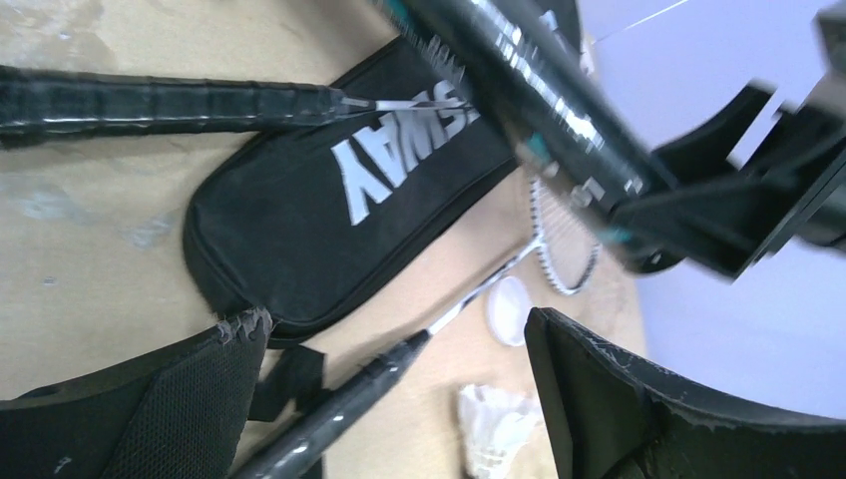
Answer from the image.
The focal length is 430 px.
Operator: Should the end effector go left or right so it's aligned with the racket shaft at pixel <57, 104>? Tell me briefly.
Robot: Confirmed: left.
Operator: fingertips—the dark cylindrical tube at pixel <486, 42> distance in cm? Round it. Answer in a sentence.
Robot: The fingertips are 16 cm from the dark cylindrical tube at pixel <486, 42>.
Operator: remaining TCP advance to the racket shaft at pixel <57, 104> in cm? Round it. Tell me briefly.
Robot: Around 6 cm forward.
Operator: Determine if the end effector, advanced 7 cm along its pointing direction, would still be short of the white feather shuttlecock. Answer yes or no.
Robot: no
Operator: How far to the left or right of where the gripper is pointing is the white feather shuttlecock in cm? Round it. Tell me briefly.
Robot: About 6 cm right, I think.
